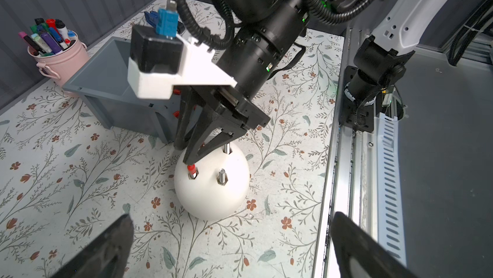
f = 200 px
Q1. Does the red screw protection sleeve at (191, 169) appear on the left or right relative to the tool tip?
A1. left

Q2. How far forward of the tool tip is the grey bin at (100, 82), along the tool axis? No need to be exact.
A2. 13 inches

Q3. Teleop check — nudging the hand 14 inches forward, would it still be short of the metal rail at (354, 149)? Reply YES or NO.
A3. NO

Q4. Lateral shift needed to align the end effector with the metal rail at (354, 149)? No need to be exact.
A4. right 11 inches

Q5. In image terms, is the grey bin at (100, 82) left of the end effector? Reply YES or NO.
A5. YES

